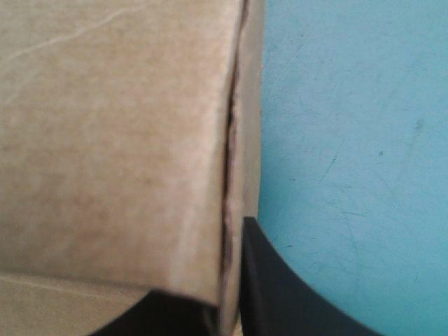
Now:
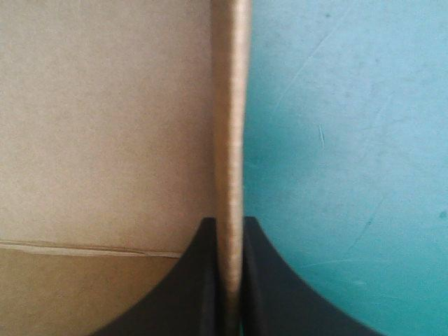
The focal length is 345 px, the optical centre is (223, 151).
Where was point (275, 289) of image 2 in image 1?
on the gripper
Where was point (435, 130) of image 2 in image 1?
[370, 99]
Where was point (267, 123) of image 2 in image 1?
[270, 94]
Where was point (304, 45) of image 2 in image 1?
[291, 49]
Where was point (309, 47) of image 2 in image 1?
[294, 50]
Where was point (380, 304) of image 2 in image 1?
[347, 218]
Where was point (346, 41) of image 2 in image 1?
[315, 47]
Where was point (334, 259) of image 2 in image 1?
[314, 184]
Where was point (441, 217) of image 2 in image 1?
[380, 155]
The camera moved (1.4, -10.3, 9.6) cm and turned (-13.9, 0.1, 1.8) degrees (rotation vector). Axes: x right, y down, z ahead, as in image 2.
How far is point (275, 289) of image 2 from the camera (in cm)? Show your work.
Match in image 1: it moves with the camera, so can't triangulate
Estimated depth ≈ 7.6 cm
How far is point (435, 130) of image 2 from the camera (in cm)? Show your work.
Match in image 1: (370, 99)
Lens distortion: small
With the camera's turn undone = (370, 99) rotated by (13.9, -0.1, -1.8) degrees = (377, 3)
Shift in y = 3 − 130 = -127 px
Pixels from centre = 3 − 151 = -148 px
Depth = (focal length × move down − pixels from centre × move ahead) / shift = (345 × (-10.3) − (-148) × 9.6) / (-127) = (-3553.5 − (-1420.8)) / (-127) = -2132.7 / (-127) = 16.8 cm
